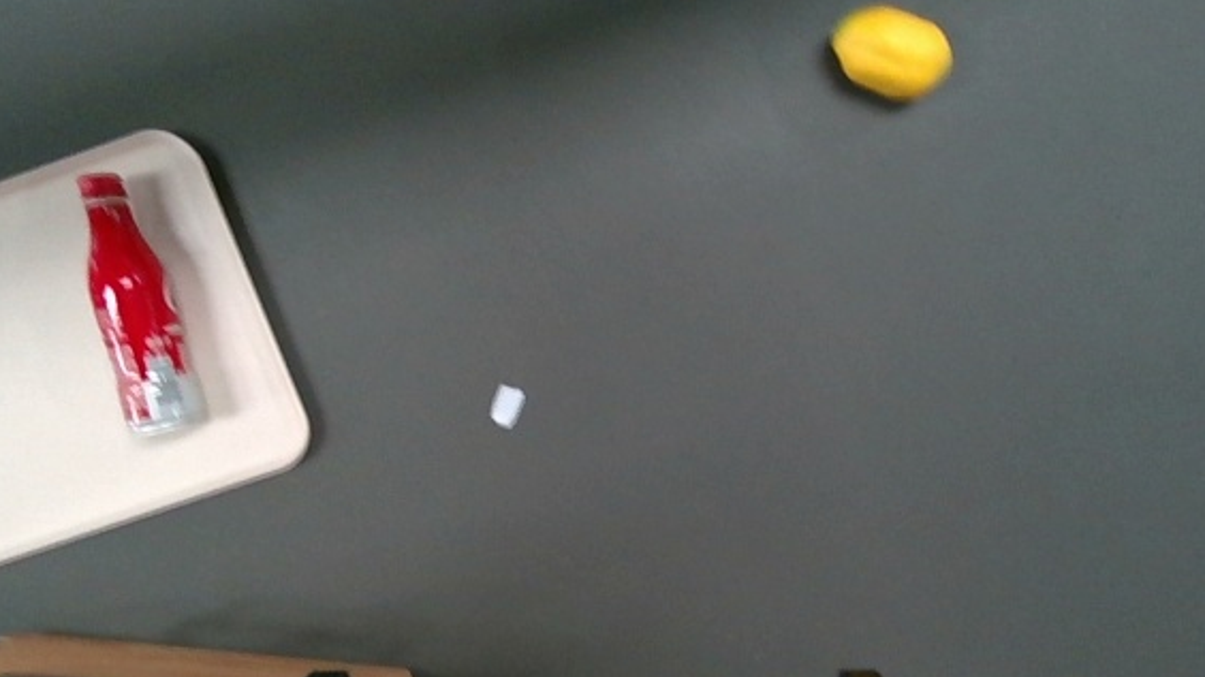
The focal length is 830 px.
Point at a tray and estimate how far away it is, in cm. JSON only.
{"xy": [30, 426], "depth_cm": 64.3}
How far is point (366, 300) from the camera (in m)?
0.63
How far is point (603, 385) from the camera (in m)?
0.64
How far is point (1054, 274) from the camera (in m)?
0.63
